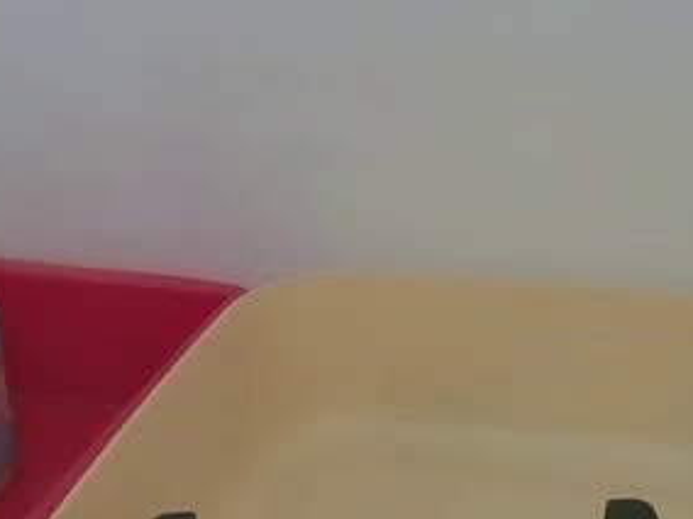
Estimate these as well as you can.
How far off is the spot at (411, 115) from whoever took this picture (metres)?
That's 0.420 m.
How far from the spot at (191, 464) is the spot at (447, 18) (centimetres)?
approx 20.7 cm
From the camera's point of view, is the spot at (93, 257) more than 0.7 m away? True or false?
false
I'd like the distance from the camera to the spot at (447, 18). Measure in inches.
Around 15.9 in.
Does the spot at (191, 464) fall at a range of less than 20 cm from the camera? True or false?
false
